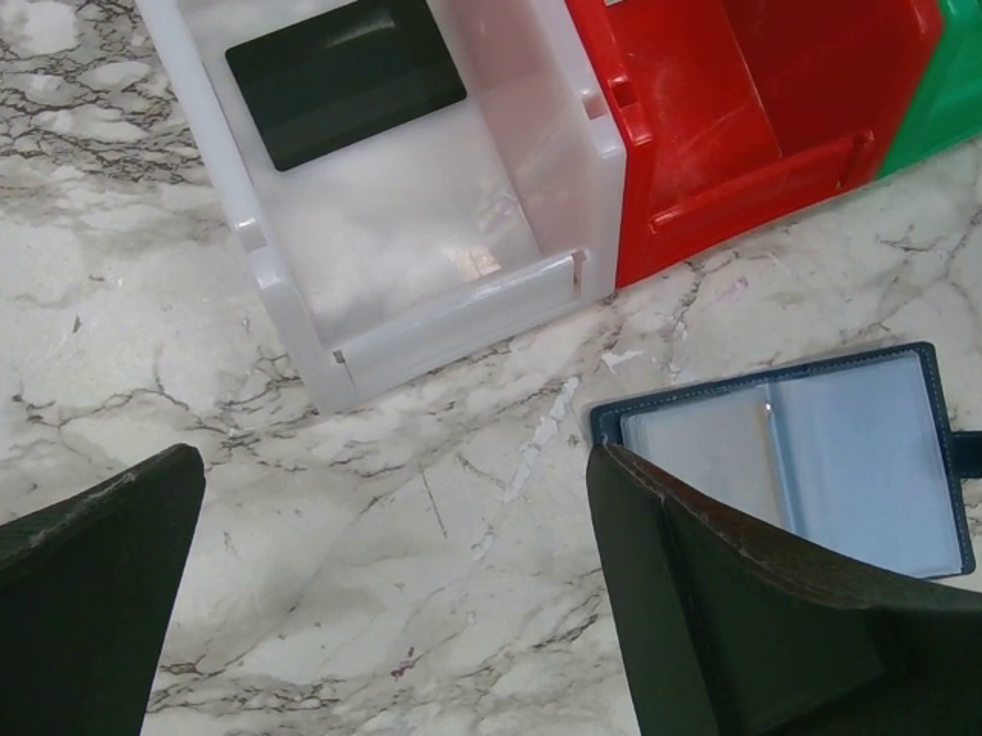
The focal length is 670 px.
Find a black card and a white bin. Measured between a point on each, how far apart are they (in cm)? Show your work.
Black card: pixel (346, 78), depth ≈ 26.8 cm
White bin: pixel (450, 307), depth ≈ 22.8 cm
Offset in the image plane ≈ 10.5 cm
Depth offset = 26.8 - 22.8 = 4.0 cm
Distance = √(offset in the image plane² + depth offset²) = √(10.5² + 4.0²) = 11.2 cm
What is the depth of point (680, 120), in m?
0.288
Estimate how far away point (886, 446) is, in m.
0.284
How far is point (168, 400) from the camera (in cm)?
26.1
